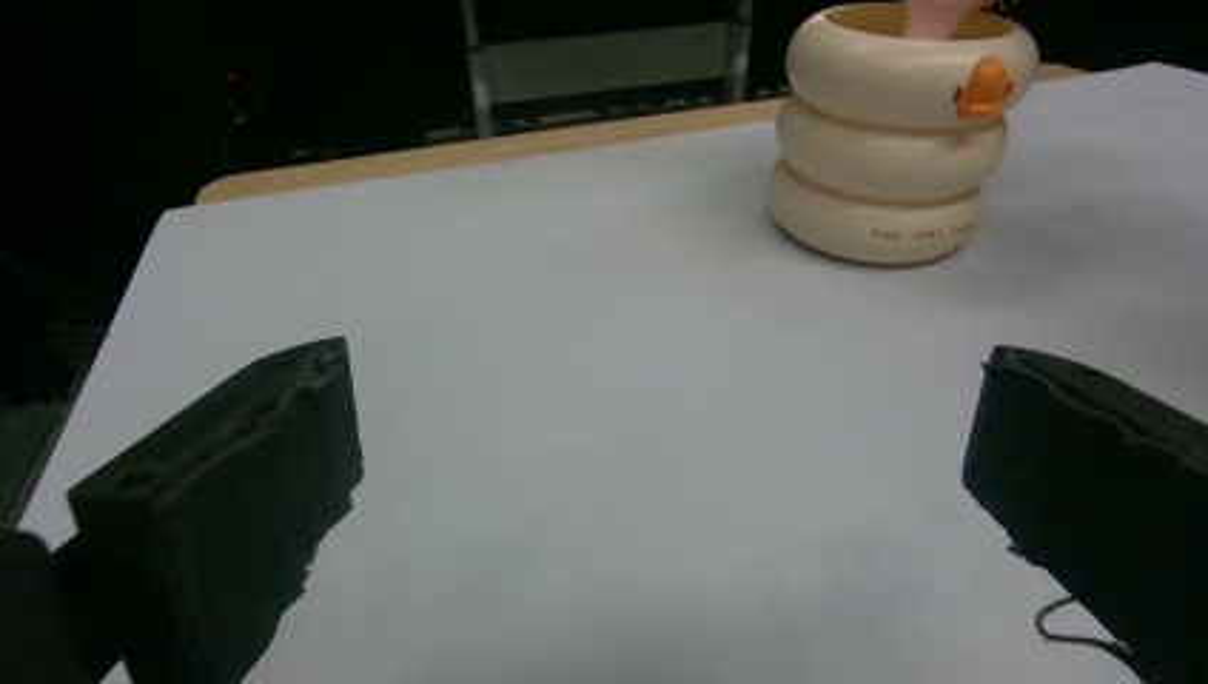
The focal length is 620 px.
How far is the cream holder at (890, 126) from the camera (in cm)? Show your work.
Real size ~ 9.6 cm
Edge pixels: (778, 119), (1004, 148)
Size in the image = sqrt((1004 - 778)**2 + (148 - 119)**2) = 228 px
Depth = focal length * real size / size in the image = 620 * 9.6 / 228 = 26.1 cm
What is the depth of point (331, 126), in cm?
169.3
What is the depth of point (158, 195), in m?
1.230
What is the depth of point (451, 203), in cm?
35.2
